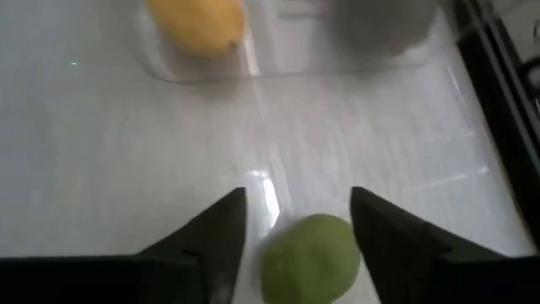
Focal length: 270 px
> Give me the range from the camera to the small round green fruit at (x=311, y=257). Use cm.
approx. 13.3 centimeters
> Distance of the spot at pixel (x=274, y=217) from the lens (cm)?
approx. 17.2 centimeters
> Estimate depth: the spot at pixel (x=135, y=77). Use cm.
approx. 18.1 centimeters
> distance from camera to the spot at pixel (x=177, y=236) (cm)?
approx. 6.7 centimeters
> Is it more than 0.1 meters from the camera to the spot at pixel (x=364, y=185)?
yes
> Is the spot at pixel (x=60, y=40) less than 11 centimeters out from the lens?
no
